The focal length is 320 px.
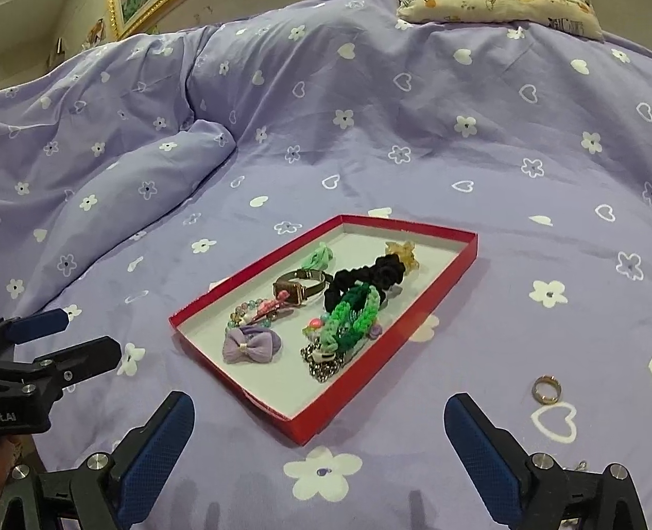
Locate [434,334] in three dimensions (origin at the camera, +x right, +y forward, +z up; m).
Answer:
(0.090, 0.247, -0.055)

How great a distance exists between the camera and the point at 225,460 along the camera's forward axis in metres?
0.161

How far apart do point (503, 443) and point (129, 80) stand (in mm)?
1097

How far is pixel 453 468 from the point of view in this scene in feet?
0.454

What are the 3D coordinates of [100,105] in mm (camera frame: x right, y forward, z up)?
(-614, 636, 473)

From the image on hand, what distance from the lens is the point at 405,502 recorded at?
124 millimetres

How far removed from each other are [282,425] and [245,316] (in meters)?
0.150

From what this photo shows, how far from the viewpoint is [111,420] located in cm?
21.2

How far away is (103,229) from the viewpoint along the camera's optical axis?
0.546 m

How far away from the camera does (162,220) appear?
656mm

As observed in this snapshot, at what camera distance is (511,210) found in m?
0.391

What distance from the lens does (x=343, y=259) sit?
0.401 metres

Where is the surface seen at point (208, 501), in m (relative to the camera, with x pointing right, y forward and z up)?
(-0.067, 0.133, -0.132)

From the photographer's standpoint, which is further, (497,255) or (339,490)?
(497,255)

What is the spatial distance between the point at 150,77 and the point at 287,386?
1.007 meters

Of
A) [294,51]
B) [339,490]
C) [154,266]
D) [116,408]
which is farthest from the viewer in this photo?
[294,51]

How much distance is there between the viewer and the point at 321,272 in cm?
35.9

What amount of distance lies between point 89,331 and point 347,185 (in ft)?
1.572

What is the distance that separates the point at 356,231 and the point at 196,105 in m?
0.723

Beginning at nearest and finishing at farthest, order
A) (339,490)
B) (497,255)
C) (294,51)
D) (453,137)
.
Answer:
(339,490) → (497,255) → (453,137) → (294,51)

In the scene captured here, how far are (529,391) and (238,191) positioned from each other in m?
0.640

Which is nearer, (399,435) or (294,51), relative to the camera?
(399,435)

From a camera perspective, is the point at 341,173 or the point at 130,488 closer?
the point at 130,488
